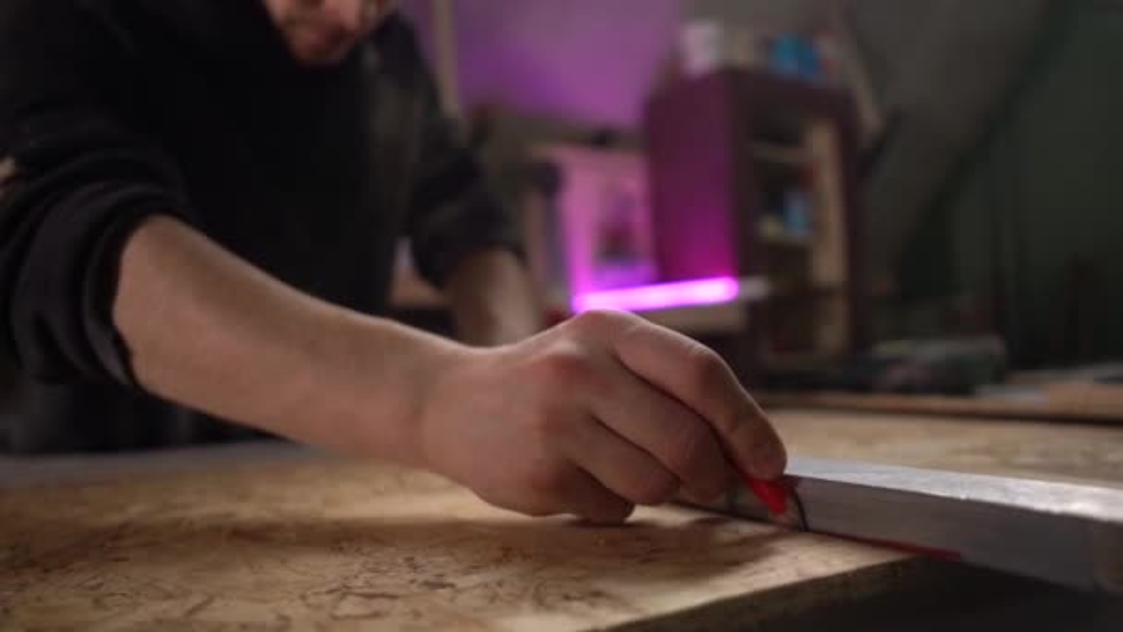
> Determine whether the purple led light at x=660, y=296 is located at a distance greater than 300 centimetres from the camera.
no
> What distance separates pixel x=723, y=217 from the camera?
around 147.5 centimetres
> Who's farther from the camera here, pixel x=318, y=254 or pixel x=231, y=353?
pixel x=318, y=254
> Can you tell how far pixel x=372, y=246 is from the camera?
around 76.9 centimetres
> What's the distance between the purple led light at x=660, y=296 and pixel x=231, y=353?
around 116.1 centimetres
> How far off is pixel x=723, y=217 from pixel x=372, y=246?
around 80.8 centimetres
